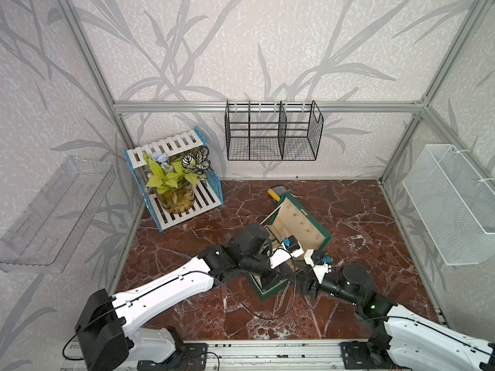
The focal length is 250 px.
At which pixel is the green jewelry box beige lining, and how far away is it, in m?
(294, 230), 0.901 m
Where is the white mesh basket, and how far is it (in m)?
(467, 222), 0.645 m
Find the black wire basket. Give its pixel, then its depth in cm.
(255, 132), 107.5 cm
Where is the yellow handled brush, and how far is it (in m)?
(275, 192), 1.154 m
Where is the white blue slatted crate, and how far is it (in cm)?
(175, 178), 89.3 cm
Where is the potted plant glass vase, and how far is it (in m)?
(173, 182), 0.867 m
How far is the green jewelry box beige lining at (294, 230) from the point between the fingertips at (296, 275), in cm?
23.2
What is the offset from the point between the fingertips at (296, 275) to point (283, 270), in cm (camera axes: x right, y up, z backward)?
-4.3, 3.4, 6.9
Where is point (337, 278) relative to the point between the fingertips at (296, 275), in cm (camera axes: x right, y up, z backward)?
11.1, -0.2, 1.4
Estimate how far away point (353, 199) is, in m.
1.163
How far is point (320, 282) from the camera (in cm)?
66.9
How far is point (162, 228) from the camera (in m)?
1.032
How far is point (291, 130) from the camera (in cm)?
107.2
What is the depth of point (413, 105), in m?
0.955
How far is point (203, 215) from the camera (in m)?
1.098
